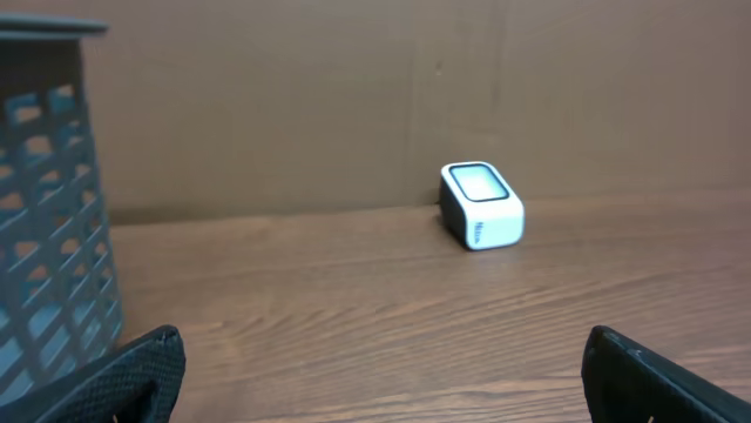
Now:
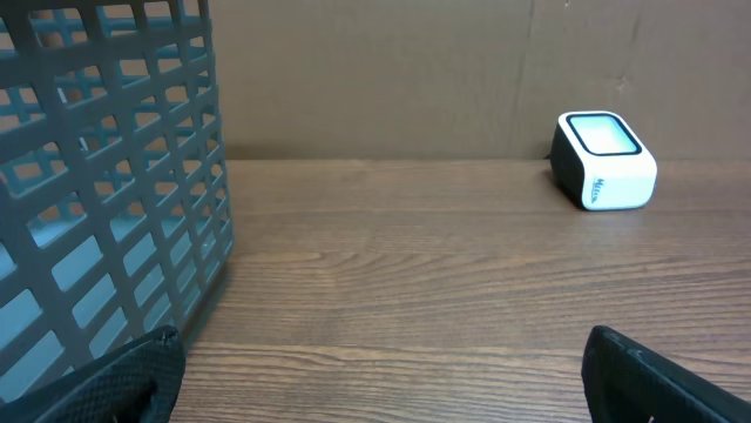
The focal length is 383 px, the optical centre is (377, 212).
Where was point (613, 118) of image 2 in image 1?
[486, 167]
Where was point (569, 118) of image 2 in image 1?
[451, 169]
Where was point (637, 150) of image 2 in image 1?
[507, 195]
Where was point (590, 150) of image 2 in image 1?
[469, 198]
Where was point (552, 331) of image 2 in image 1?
[446, 371]
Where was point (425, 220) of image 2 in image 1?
[328, 274]
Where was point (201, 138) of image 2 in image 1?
[80, 221]
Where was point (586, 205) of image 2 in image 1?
[471, 245]
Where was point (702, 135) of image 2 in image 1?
[556, 177]
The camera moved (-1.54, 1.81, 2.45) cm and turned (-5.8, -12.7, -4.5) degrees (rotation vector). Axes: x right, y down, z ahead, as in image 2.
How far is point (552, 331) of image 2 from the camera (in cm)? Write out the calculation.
In image 1: (446, 371)
Lens distortion: small
Without the rotation = (446, 371) rotated by (5.8, 12.7, 4.5) degrees = (522, 344)
Shift in x = 522 - 552 = -30 px
Pixels from centre = 522 - 377 = 145 px
Depth = (focal length * move right - pixels from centre * move ahead) / shift = (383 * (-1.54) - 145 * 2.45) / (-30) = (-589.82 - 355.25) / (-30) = -945.07 / (-30) = 31.5 cm
